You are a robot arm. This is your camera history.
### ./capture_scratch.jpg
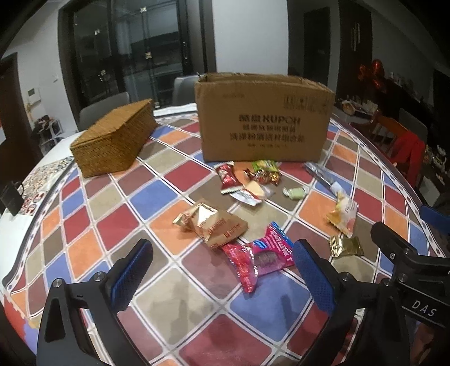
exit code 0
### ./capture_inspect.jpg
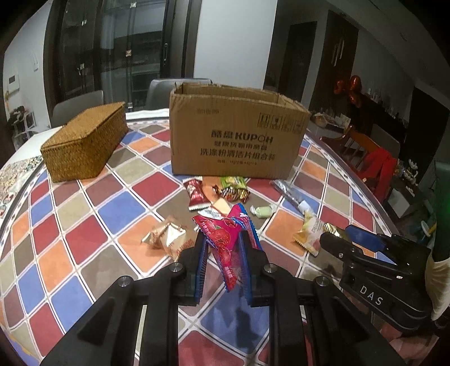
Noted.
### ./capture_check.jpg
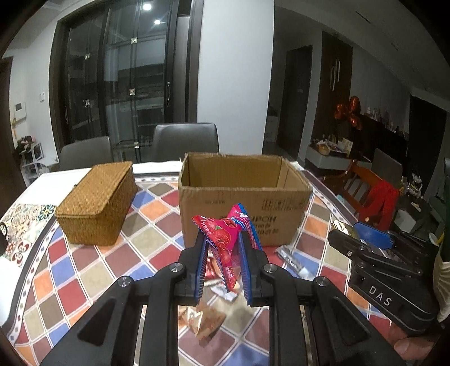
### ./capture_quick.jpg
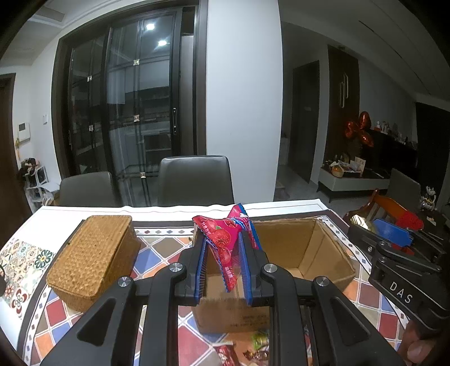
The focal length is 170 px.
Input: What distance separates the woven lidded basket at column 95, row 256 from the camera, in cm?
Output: 26.6 cm.
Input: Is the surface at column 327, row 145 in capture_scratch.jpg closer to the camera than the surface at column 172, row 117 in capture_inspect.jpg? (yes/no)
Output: No.
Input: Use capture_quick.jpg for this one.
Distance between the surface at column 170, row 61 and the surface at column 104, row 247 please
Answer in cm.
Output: 138.3 cm.
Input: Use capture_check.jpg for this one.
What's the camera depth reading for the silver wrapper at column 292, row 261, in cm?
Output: 31.0 cm.
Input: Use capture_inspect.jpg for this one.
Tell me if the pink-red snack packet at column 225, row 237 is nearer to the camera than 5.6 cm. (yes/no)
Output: No.
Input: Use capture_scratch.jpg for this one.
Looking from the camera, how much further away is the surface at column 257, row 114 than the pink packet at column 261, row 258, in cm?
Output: 8.7 cm.
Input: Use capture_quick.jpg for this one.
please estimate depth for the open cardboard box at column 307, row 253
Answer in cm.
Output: 32.6 cm.
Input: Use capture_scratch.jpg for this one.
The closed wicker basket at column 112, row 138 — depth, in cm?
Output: 28.4 cm.
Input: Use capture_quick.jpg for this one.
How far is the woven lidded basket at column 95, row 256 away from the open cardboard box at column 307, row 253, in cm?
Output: 44.5 cm.
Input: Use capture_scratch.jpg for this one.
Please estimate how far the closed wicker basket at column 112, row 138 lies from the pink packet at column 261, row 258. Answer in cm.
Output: 33.6 cm.
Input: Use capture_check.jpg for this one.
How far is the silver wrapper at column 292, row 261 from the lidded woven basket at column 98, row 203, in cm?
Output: 42.5 cm.
